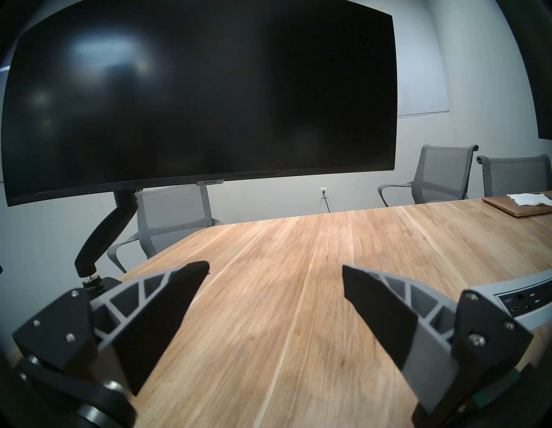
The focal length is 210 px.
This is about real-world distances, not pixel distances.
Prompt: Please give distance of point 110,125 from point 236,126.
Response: 210 mm

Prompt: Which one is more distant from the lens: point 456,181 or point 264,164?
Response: point 456,181

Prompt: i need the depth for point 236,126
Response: 349 mm

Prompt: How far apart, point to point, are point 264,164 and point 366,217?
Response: 448 mm

